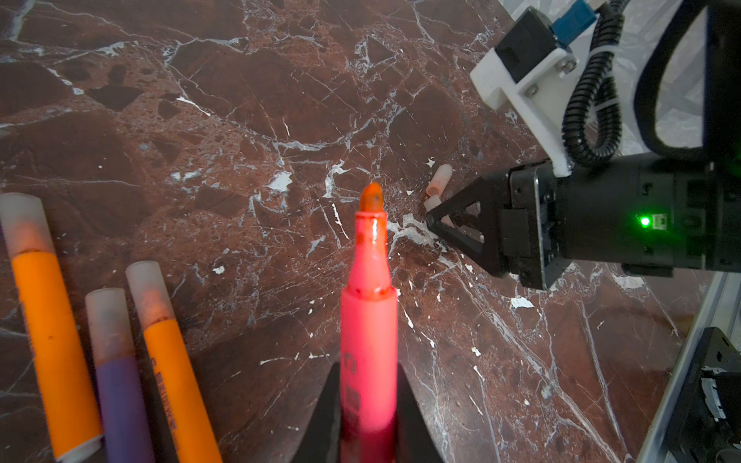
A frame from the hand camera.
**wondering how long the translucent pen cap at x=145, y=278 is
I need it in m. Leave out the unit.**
0.034

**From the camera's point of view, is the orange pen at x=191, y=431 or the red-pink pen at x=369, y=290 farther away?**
orange pen

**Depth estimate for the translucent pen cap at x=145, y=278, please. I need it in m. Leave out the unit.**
0.147

